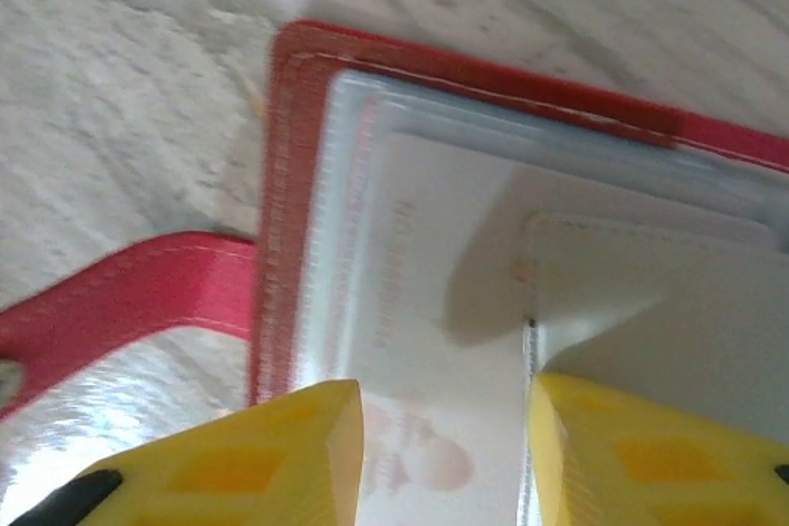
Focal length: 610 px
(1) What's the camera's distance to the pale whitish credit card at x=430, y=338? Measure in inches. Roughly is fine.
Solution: 4 in.
